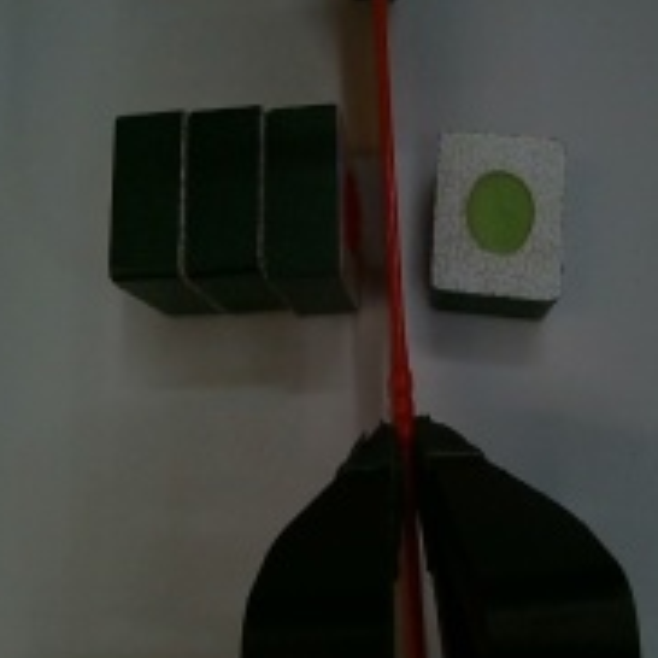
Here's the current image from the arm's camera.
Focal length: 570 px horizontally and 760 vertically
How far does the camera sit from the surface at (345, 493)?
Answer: The camera is 9.8 centimeters from the surface at (345, 493).
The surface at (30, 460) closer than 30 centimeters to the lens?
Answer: yes
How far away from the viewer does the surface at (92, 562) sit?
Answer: 16.5 centimeters, roughly.
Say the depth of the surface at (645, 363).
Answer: 14.6 centimeters.
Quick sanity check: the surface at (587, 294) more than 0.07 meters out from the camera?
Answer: yes
